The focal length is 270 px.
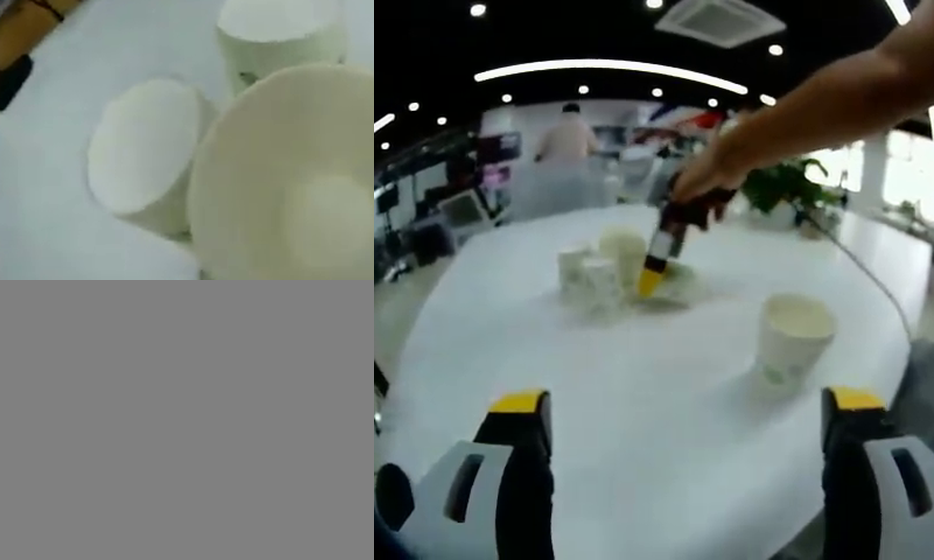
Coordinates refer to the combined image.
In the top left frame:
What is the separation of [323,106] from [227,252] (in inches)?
1.87

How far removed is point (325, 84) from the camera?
2.73 inches

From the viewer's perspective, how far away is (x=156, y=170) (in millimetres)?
83

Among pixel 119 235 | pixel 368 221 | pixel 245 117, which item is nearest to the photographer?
pixel 368 221

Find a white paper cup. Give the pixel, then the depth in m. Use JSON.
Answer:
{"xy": [321, 199], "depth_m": 0.062}

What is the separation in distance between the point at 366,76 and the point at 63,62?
13.62 inches

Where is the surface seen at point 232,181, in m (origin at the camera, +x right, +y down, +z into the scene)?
(0.013, 0.011, 0.074)

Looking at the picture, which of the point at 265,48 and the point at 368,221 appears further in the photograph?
the point at 265,48

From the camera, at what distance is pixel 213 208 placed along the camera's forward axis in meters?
0.07

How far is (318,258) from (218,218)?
0.03 m

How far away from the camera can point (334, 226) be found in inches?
2.31

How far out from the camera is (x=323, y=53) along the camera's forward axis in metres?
0.08

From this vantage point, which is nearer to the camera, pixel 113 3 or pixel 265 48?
pixel 265 48

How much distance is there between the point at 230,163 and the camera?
76 mm

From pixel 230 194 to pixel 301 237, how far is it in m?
0.02

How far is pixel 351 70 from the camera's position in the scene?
2.63 inches

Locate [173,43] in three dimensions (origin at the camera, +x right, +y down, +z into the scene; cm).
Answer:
(-1.7, -8.5, 23.5)

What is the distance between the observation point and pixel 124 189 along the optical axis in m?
0.09
